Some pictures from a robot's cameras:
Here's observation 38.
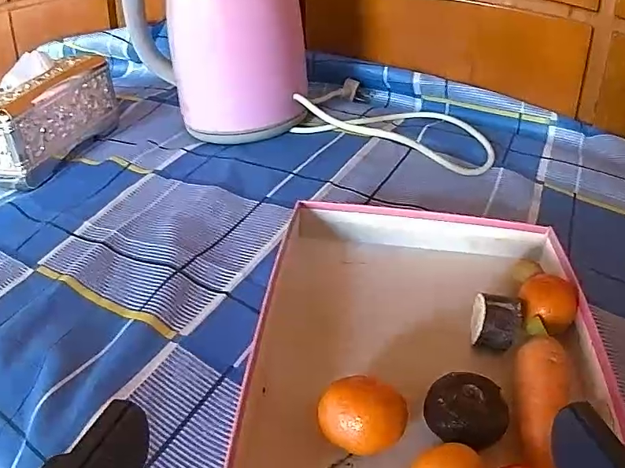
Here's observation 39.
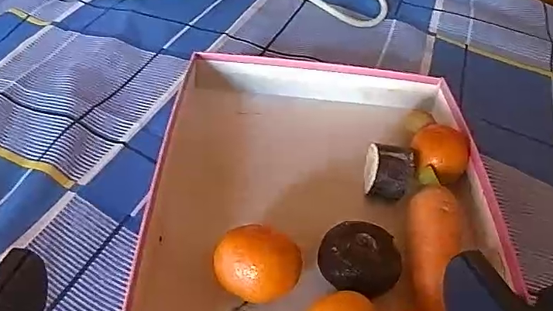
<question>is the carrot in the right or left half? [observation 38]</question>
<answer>right</answer>
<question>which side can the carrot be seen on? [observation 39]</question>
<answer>right</answer>
